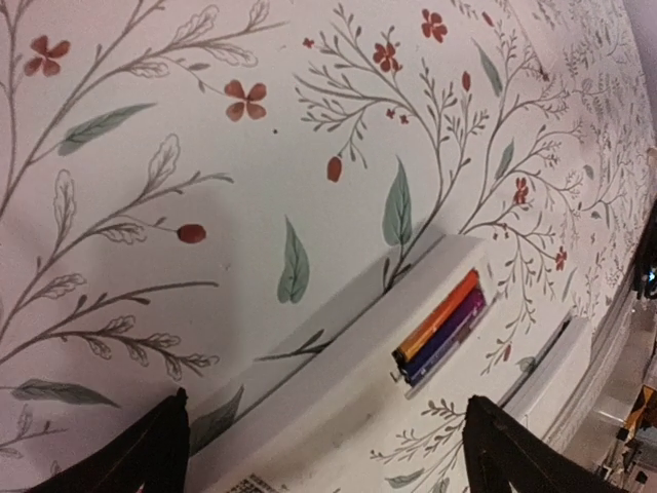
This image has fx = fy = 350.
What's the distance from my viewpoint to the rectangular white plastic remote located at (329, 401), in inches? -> 3.9 inches
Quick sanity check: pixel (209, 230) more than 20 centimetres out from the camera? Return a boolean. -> false
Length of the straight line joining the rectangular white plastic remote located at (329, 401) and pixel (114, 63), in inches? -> 4.6 inches
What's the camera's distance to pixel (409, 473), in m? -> 0.150 metres
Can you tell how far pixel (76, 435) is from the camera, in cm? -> 7.9 centimetres
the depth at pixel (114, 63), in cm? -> 7.7 centimetres
